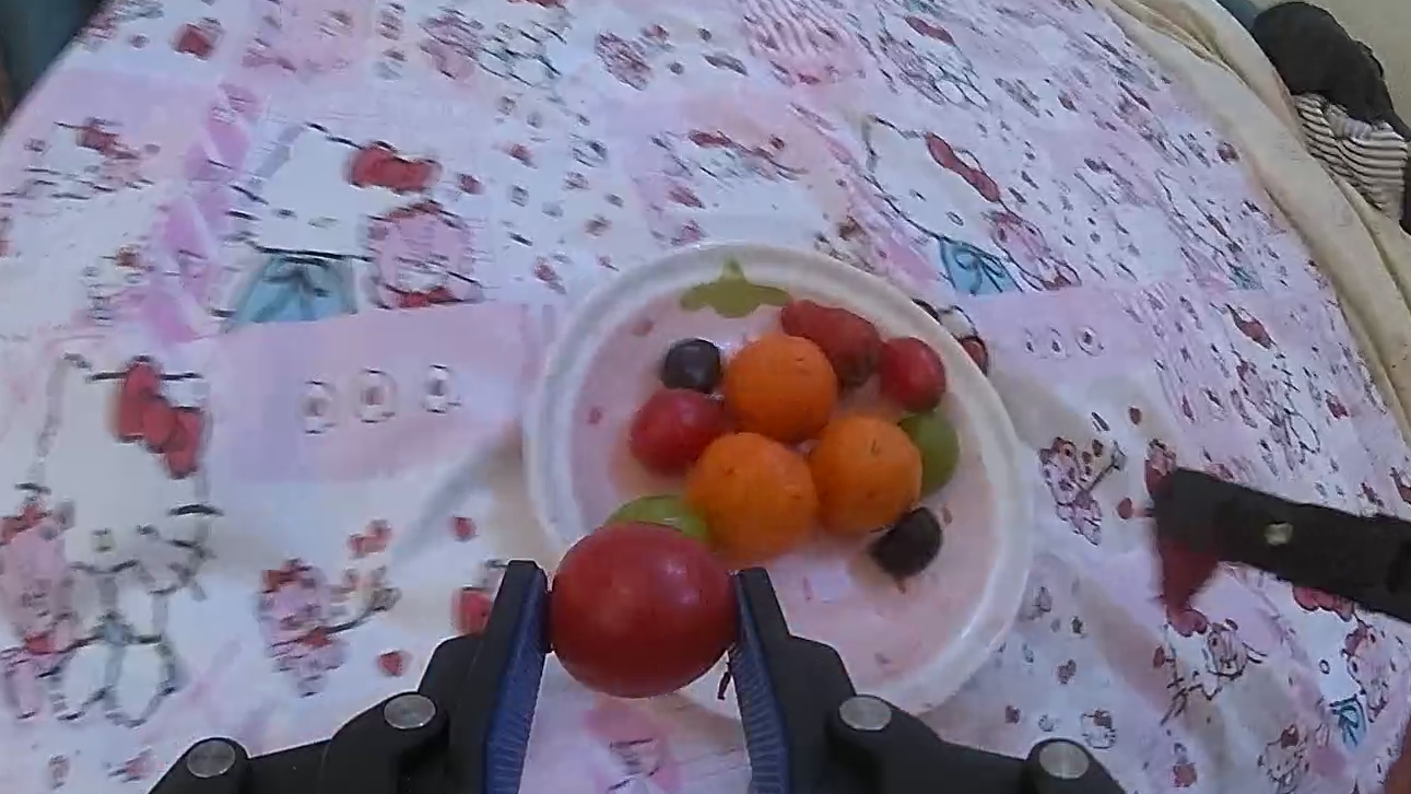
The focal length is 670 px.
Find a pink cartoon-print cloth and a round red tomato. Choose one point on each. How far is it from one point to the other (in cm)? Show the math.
Pink cartoon-print cloth: pixel (189, 469), depth ≈ 18.8 cm
Round red tomato: pixel (644, 608), depth ≈ 10.8 cm
Offset across the image ≈ 14.9 cm
Depth offset = 18.8 - 10.8 = 8.0 cm
Total distance = √(offset across the image² + depth offset²) = √(14.9² + 8.0²) = 16.9 cm
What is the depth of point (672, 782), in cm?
18.1
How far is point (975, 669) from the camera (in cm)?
19.5
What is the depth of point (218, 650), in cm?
17.4
